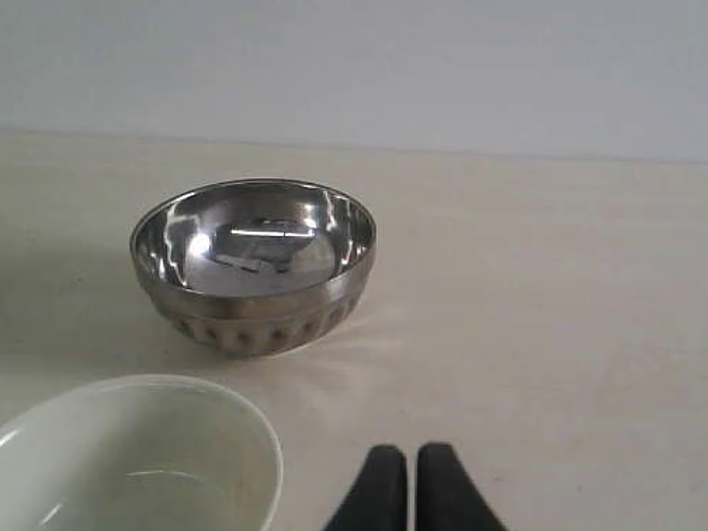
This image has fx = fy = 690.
- What's the lateral misalignment of the White ceramic bowl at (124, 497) relative to the jaws?
- Close to 129 millimetres to the left.
- Tell me whether the White ceramic bowl is above or below the gripper axis in the wrist view, and how far.
- Target offset 117 millimetres down.
- Distance the end effector must still advance to draw level with the White ceramic bowl?
- About 164 millimetres, forward only.
